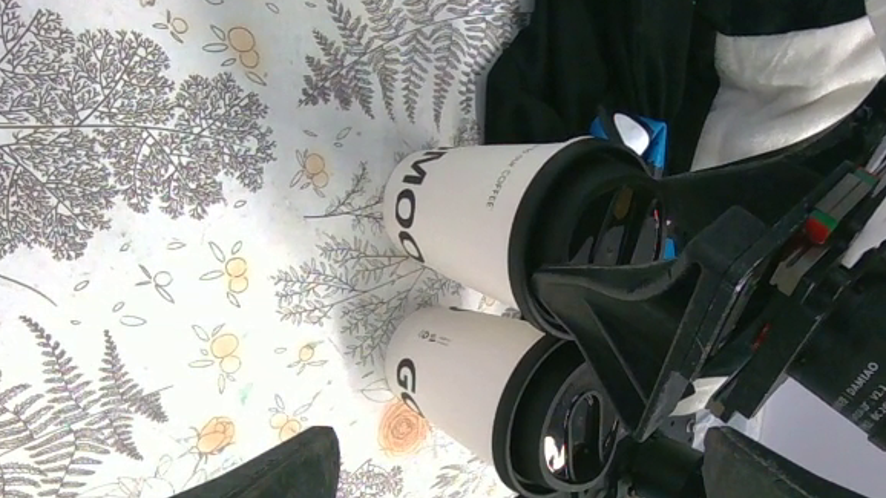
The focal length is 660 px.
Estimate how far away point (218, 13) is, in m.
0.263
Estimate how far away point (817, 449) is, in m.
0.869
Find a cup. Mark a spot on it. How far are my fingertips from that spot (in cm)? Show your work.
Where the fingertips would meet: at (523, 432), depth ≈ 14.9 cm
Cup: at (491, 379), depth ≈ 30.8 cm
Forward = object depth - fingertip depth = 30.8 - 14.9 = 15.9 cm
Right of the fingertips ≈ -1.8 cm
Down from the fingertips ≈ -0.5 cm
Straight-line distance = √(forward² + right² + down²) = √(15.9² + (-1.8)² + (-0.5)²) = 16.0 cm
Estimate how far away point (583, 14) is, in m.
0.379
